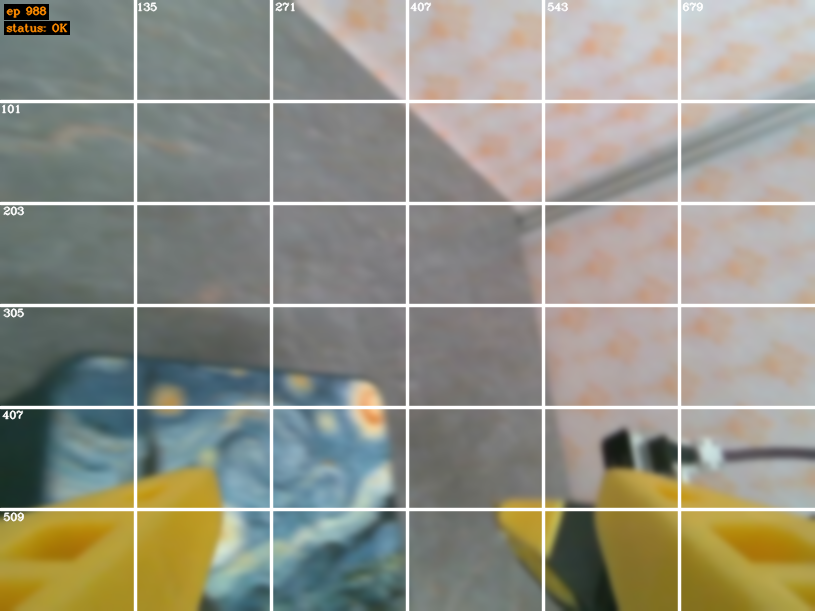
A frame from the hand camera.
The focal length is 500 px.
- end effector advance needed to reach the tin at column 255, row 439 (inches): 3.9
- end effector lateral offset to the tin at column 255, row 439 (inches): left 2.6
